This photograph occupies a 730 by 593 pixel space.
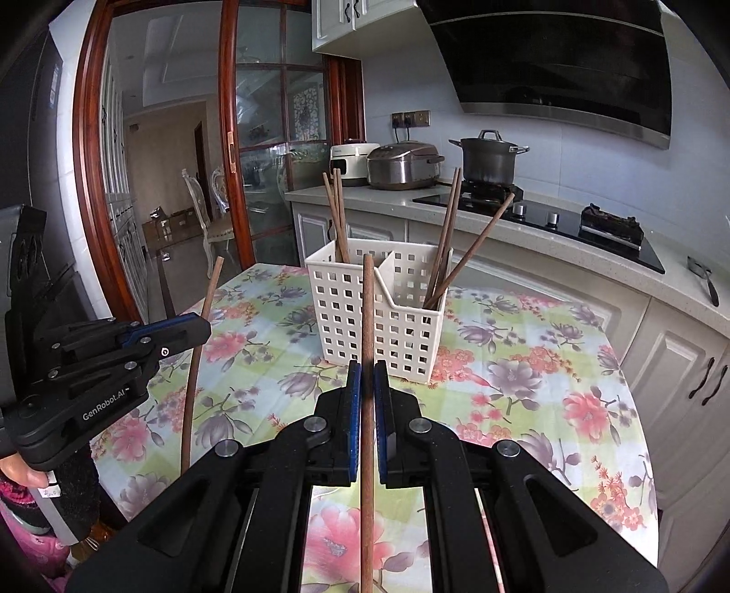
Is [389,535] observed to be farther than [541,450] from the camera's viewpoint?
No

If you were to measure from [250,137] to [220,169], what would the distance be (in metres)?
2.240

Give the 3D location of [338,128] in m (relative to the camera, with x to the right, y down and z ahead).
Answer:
(-0.173, -1.074, 1.511)

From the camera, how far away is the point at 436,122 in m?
1.178

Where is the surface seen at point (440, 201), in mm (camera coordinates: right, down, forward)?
(235, -320, 844)

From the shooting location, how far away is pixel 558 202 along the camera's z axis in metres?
0.922

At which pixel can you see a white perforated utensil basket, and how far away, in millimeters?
(388,319), 296 millimeters

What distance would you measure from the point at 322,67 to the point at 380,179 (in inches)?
39.57

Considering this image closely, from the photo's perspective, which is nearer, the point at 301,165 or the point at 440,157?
the point at 440,157

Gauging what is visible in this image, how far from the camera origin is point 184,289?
7.772 feet

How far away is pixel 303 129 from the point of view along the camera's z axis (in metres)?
1.423

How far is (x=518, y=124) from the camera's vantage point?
0.892 m

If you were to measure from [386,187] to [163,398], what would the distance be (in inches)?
43.38

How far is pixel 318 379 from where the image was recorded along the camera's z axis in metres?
0.346

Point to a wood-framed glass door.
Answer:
(255, 137)

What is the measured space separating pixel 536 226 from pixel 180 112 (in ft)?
19.616

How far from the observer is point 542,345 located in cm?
37.3

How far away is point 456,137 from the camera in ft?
3.743

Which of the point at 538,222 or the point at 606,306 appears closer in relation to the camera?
the point at 606,306
